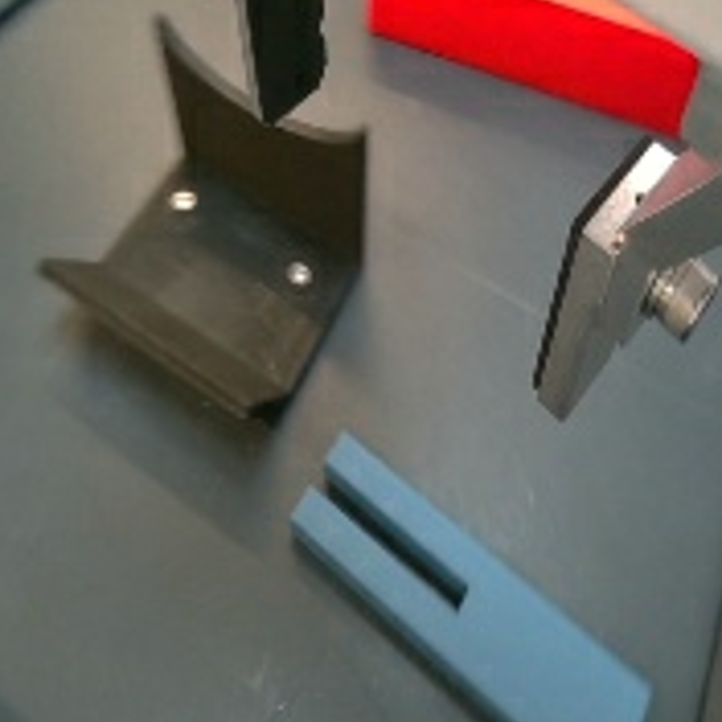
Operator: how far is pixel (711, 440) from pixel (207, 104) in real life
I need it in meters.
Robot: My estimate is 0.284 meters.
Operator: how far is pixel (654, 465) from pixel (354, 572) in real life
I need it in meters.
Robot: My estimate is 0.150 meters.
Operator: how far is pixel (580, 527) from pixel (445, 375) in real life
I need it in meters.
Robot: My estimate is 0.084 meters.
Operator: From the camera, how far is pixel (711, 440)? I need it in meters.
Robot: 0.308 meters.
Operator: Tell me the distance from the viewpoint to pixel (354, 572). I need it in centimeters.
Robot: I'd say 26.7 centimeters.
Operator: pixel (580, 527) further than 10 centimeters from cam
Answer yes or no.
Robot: Yes.
